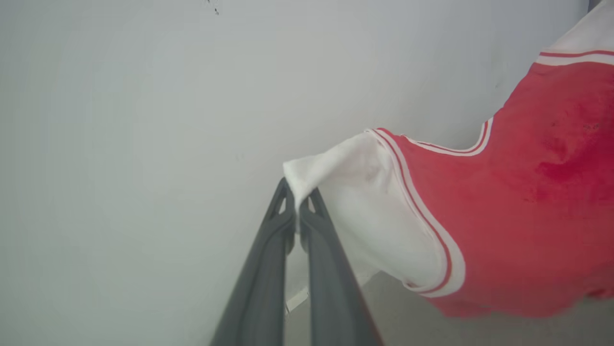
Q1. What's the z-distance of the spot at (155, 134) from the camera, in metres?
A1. It's 0.321 m away.

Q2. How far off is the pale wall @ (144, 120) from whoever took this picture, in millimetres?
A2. It's roughly 310 mm from the lens.

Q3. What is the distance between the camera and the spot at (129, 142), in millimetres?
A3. I'd estimate 312 mm.

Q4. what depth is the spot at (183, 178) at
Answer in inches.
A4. I'd say 13.9 in.

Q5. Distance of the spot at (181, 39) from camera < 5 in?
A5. No.

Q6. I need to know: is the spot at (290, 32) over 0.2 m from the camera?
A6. Yes.

